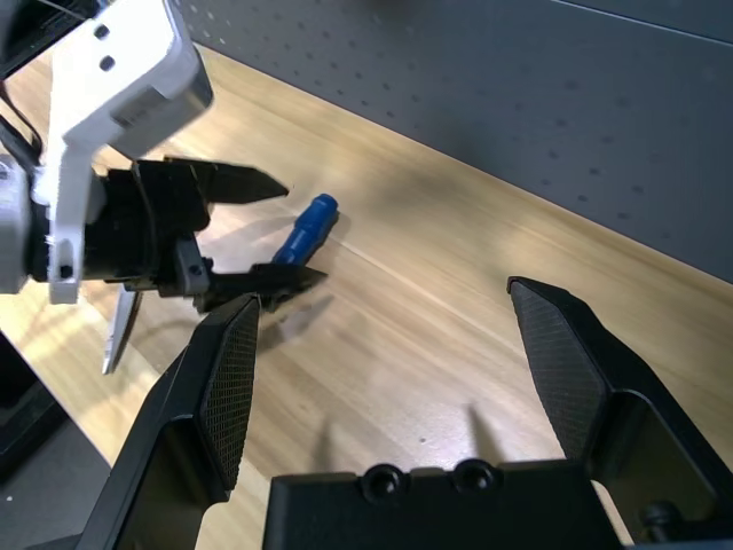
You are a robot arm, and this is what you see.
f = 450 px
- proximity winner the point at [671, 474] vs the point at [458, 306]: The point at [671, 474].
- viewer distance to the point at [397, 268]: 296 millimetres.
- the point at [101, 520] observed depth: 66 millimetres.
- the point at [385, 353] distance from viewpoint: 274 millimetres.
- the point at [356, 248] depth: 306 millimetres.
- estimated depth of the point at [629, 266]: 278 millimetres.
